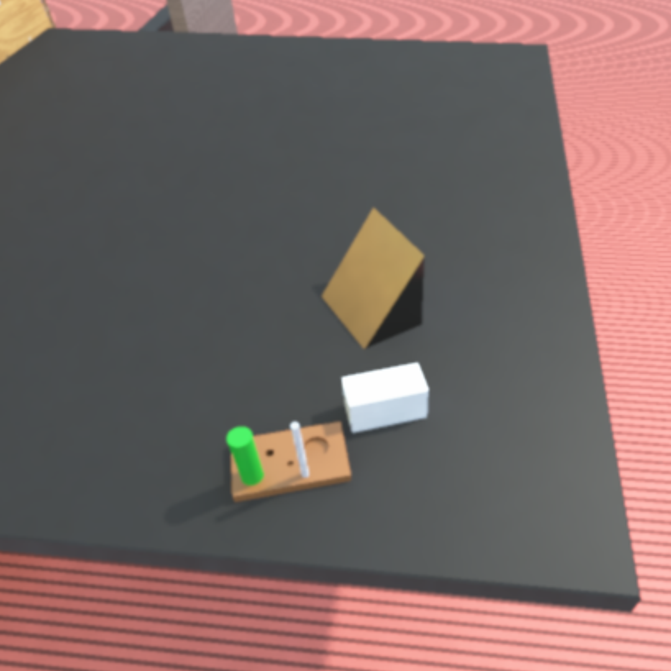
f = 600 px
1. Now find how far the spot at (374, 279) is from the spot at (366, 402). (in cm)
Roughly 16.0 centimetres
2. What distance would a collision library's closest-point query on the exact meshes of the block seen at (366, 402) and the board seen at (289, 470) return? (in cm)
Roughly 0.9 centimetres
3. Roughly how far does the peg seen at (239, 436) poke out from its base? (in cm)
Roughly 5.6 centimetres
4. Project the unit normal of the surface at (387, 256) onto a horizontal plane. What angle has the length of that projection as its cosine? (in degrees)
Roughly 38 degrees
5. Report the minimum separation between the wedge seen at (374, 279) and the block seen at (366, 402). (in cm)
Roughly 6.9 centimetres
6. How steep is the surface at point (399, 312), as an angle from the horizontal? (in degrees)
Roughly 89 degrees
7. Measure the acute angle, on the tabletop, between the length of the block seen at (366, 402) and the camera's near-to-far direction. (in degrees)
Roughly 84 degrees
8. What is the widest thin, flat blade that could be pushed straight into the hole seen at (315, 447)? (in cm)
Roughly 2.3 centimetres
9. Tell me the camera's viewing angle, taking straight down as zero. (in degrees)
Roughly 47 degrees
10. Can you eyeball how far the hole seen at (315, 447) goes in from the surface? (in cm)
Roughly 0.5 centimetres
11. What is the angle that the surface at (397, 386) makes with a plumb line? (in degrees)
Roughly 89 degrees
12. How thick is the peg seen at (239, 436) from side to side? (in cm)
Roughly 1.9 centimetres
